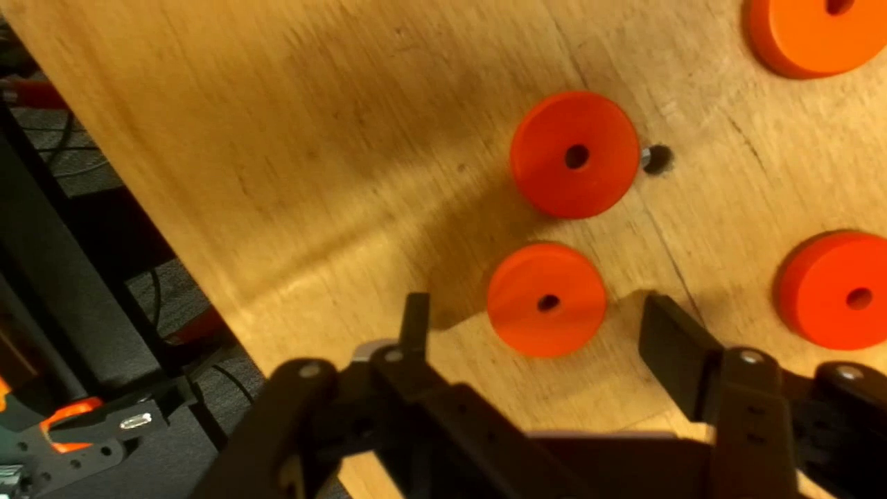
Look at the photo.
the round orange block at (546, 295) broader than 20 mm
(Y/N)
Y.
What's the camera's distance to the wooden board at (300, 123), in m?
~0.157 m.
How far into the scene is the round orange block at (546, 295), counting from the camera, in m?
~0.165 m.
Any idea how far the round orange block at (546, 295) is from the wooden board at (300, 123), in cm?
~9.5 cm.
